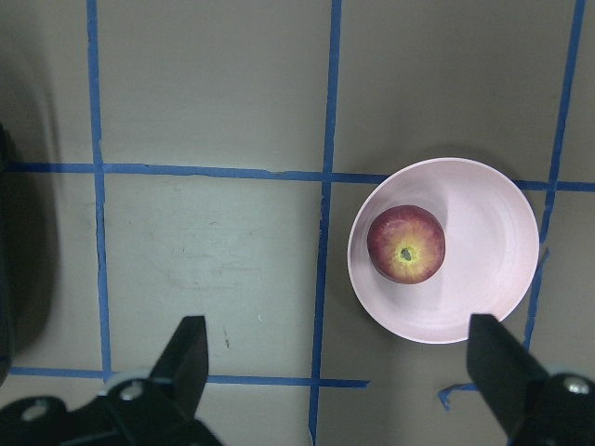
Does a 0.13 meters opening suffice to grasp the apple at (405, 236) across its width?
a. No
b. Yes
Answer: b
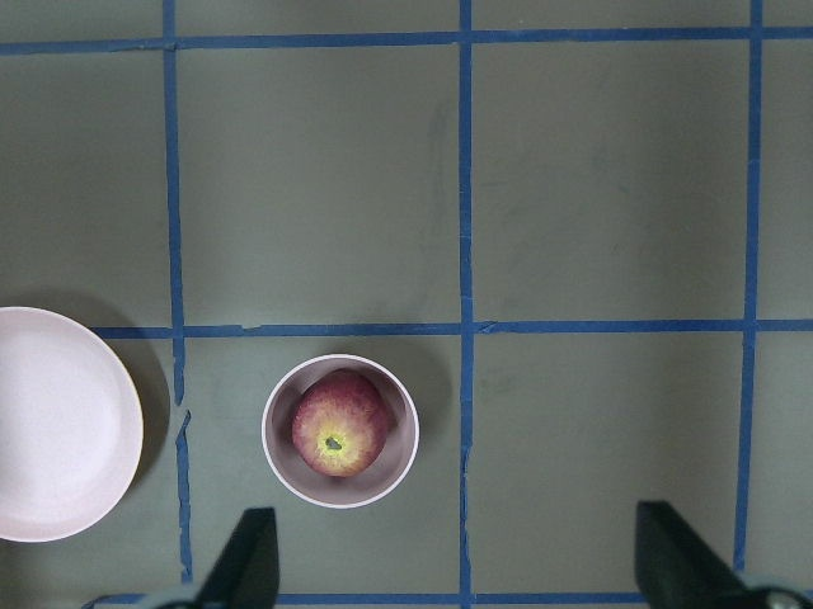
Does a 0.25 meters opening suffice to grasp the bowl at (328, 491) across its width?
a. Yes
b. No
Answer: a
